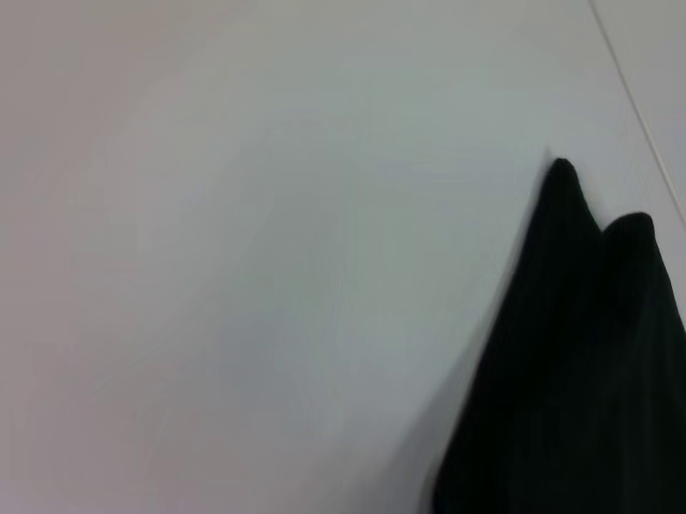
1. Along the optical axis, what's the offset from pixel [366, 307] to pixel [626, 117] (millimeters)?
~146 mm
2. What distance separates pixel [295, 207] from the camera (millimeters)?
~193 mm
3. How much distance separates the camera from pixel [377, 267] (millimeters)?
~209 mm
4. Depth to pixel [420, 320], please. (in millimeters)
~221 mm
